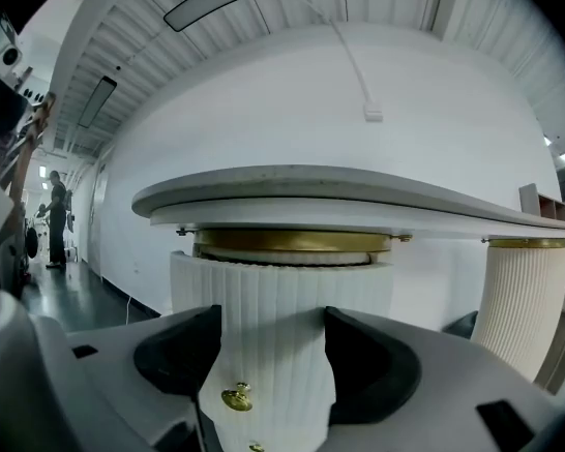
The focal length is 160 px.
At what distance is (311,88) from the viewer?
728 millimetres

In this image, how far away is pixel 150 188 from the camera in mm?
84

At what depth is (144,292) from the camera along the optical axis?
96.8 cm

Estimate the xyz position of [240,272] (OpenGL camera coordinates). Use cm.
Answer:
(-2.6, -2.9, -9.3)

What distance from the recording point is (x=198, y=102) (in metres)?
0.981

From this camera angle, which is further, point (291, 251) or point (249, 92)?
point (249, 92)

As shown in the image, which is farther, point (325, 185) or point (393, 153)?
point (393, 153)

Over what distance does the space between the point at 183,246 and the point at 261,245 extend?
97.7 cm

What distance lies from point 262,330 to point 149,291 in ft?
4.685

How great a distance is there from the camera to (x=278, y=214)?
0.095 metres

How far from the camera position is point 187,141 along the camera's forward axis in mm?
948

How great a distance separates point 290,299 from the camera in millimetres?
93

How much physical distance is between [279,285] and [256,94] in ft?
3.792

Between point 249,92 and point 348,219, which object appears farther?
point 249,92

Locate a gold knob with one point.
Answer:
[237,399]

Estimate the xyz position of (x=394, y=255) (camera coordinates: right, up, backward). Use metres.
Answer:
(0.442, -0.114, -0.544)

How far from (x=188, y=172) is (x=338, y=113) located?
957mm

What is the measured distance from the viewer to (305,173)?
2.71 inches
